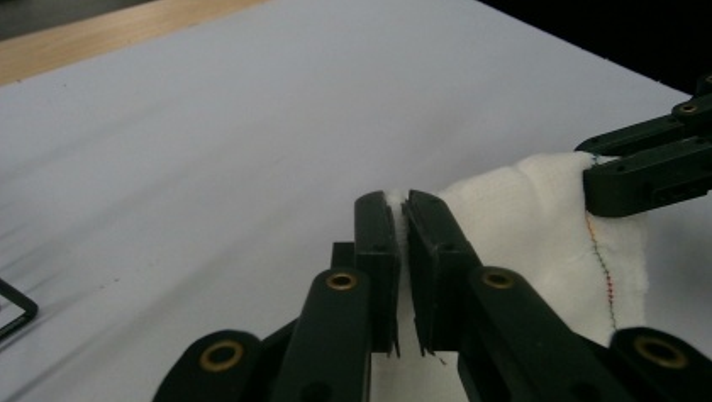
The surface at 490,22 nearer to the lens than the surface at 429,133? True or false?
False
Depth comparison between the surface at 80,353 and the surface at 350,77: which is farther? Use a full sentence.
Ranking the surface at 80,353 and the surface at 350,77 by depth, the farther comes out as the surface at 350,77.
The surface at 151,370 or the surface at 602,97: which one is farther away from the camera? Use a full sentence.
Of the pair the surface at 151,370 and the surface at 602,97, the one farther out is the surface at 602,97.
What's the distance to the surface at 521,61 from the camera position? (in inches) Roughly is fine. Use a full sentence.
In camera coordinates, the surface at 521,61 has a depth of 13 inches.
